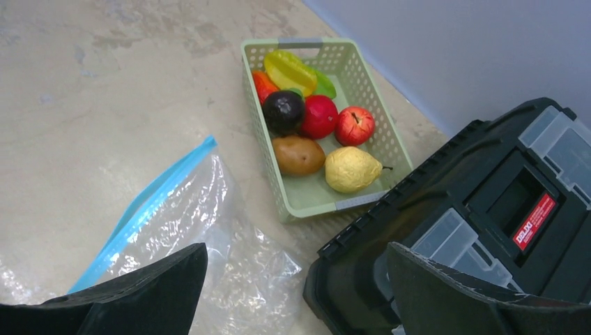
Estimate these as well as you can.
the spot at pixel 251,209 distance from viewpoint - 45.1 centimetres
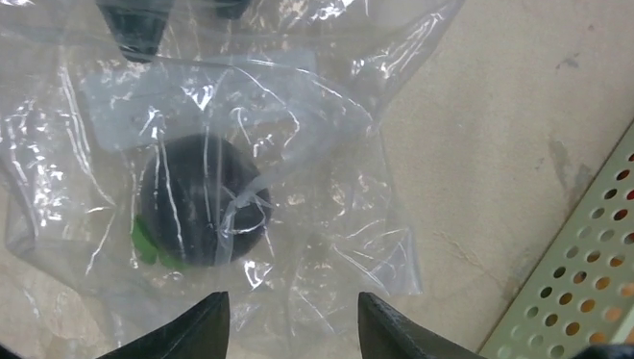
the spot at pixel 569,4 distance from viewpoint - 28.6 centimetres
